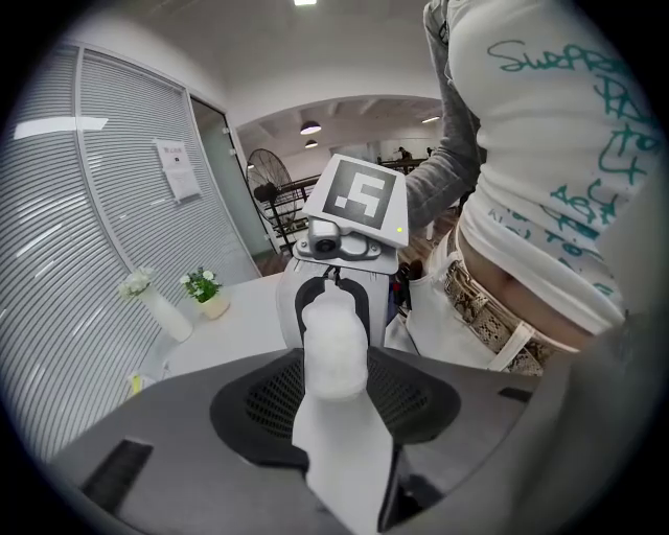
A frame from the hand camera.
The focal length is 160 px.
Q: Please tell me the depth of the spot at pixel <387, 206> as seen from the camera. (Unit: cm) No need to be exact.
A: About 12 centimetres
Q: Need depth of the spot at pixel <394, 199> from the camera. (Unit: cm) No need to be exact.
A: About 12 centimetres
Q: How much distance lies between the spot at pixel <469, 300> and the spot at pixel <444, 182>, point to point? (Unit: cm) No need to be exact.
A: About 21 centimetres
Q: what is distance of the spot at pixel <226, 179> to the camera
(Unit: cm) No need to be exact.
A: About 176 centimetres
